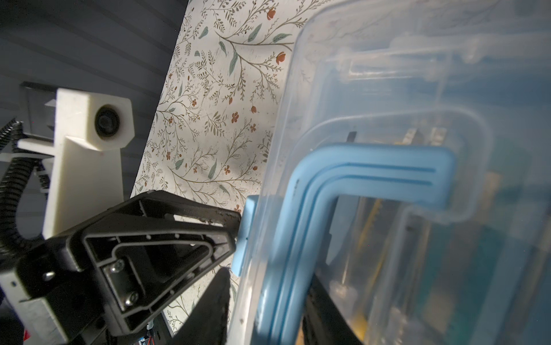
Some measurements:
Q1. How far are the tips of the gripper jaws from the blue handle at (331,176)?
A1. approx 5.8 cm

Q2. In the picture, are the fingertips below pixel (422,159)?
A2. yes

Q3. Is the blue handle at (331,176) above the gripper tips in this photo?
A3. yes

